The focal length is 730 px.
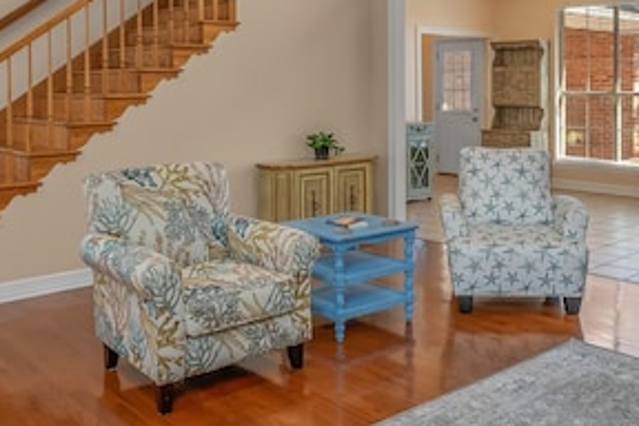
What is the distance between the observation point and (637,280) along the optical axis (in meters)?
5.11

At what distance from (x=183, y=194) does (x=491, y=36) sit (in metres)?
7.31

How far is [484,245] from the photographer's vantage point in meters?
4.37

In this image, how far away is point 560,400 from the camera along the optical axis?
324 cm

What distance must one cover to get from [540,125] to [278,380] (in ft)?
23.0

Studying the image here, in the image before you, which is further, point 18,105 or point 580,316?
point 18,105

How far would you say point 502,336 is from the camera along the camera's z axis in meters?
4.09

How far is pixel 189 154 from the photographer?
5.75m

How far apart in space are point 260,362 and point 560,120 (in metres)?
7.00

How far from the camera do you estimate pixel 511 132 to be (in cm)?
973

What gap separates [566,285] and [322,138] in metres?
2.68

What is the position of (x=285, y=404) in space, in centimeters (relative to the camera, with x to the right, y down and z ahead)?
(-14, 82, 333)

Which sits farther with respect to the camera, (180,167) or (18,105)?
(18,105)

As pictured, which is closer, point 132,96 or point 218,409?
point 218,409

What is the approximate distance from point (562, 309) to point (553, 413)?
1.49m

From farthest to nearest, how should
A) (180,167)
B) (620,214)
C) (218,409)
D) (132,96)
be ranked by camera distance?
1. (620,214)
2. (132,96)
3. (180,167)
4. (218,409)

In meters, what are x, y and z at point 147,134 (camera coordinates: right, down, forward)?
(-1.28, -0.61, 5.50)

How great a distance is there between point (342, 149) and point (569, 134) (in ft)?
14.2

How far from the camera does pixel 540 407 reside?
3.18m

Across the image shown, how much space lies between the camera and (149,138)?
552cm

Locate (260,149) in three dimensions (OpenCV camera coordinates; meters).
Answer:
(-0.49, -0.55, 6.19)

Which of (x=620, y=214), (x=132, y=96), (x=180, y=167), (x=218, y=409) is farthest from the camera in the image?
(x=620, y=214)

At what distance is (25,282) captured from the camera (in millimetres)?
5075
